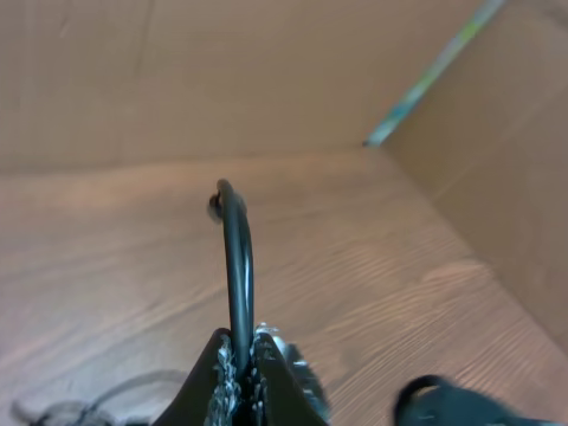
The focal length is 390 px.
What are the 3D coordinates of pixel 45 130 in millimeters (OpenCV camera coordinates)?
(-330, -114, 501)

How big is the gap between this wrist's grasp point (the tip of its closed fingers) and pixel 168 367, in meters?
0.41

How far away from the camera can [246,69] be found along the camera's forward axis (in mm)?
624

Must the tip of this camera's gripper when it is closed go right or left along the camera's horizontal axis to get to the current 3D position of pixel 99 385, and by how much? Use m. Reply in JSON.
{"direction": "left", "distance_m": 0.194}

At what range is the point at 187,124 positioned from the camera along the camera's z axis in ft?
2.12

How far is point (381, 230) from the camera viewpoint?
2.799 ft

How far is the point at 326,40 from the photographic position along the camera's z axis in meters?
0.68

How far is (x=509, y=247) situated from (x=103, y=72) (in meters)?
0.91

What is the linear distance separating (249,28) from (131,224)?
33.9 centimetres

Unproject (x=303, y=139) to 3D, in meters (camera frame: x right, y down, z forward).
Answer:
(0.042, -0.167, 0.880)

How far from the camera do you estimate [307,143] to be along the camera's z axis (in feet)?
2.98

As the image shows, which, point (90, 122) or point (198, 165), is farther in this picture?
point (198, 165)

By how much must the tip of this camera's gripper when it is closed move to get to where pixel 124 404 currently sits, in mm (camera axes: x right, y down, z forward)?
(-166, 178, 313)

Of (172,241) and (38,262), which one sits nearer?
(38,262)

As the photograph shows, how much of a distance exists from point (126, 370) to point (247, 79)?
0.48 metres

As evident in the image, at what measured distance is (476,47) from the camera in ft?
3.00

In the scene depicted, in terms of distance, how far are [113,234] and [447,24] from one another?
0.80m

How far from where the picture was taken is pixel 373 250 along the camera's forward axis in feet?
2.60

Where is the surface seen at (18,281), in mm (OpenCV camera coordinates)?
(-319, 82, 431)

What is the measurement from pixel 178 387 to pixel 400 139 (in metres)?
0.87

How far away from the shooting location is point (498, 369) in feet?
2.42

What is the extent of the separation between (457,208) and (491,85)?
0.959ft

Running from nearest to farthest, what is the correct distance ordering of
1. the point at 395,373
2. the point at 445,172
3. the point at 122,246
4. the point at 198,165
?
the point at 122,246 → the point at 395,373 → the point at 198,165 → the point at 445,172

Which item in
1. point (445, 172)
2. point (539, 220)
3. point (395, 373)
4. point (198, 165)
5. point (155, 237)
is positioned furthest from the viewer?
point (445, 172)

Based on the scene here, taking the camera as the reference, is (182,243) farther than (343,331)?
No

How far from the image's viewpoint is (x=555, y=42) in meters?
0.81

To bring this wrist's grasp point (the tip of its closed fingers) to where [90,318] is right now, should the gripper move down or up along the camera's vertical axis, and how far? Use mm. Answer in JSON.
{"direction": "down", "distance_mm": 95}
